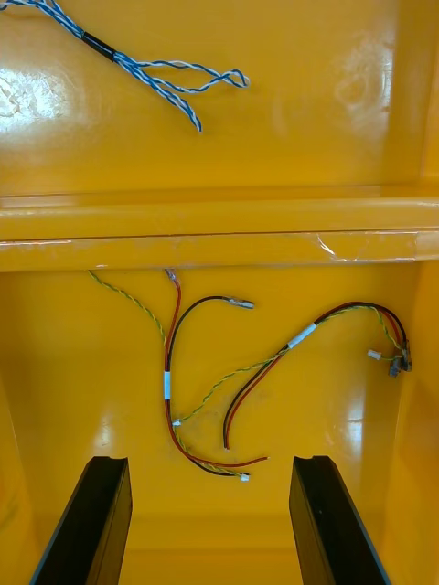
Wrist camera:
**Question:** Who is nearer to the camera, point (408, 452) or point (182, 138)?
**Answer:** The closer one is point (182, 138).

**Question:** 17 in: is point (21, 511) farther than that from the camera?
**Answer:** No

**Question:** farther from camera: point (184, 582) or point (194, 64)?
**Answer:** I think point (184, 582).

